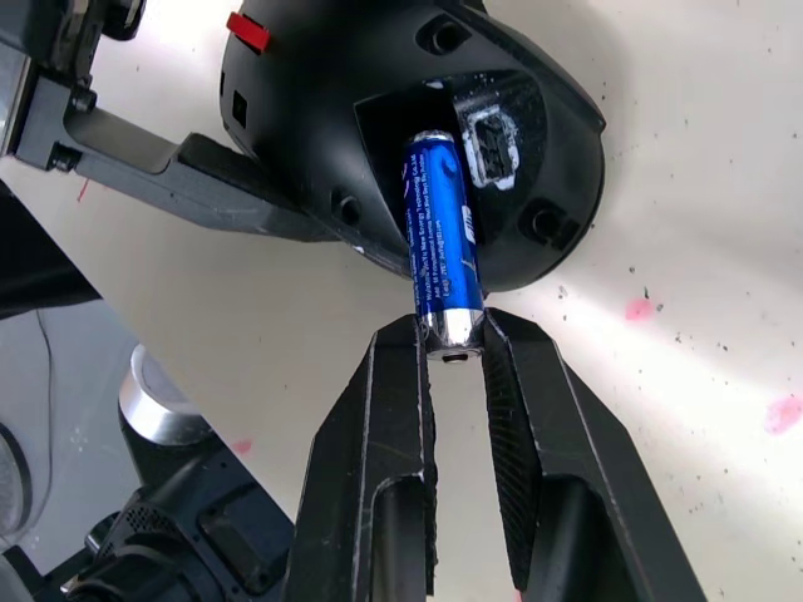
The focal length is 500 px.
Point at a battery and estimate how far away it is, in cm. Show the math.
Position in the image: (441, 232)
Endpoints: (430, 132), (455, 356)
Apparent size = √((455 - 430)² + (356 - 132)²) = 225 px
Actual size ≈ 4.7 cm
Depth = focal length × actual size / apparent size = 500 × 4.7 / 225 = 10.4 cm
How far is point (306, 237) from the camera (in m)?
0.125
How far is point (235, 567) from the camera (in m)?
0.267
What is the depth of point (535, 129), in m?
0.099
